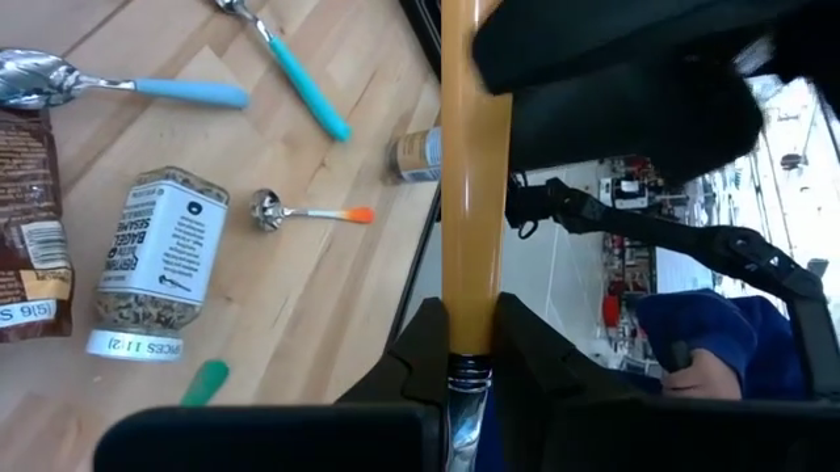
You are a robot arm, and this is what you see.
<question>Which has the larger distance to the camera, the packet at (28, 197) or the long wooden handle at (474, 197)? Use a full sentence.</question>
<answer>Comparing how far the packet at (28, 197) and the long wooden handle at (474, 197) are from the camera, the farther is the packet.</answer>
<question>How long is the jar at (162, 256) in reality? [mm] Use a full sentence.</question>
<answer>Measured along its longest side, the jar at (162, 256) is about 105 millimeters.</answer>
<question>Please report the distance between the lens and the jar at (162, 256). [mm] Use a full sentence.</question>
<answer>The depth of the jar at (162, 256) is 230 millimeters.</answer>
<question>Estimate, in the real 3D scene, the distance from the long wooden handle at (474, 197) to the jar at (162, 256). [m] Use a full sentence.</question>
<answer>From the long wooden handle at (474, 197) to the jar at (162, 256) it is 0.203 meters.</answer>
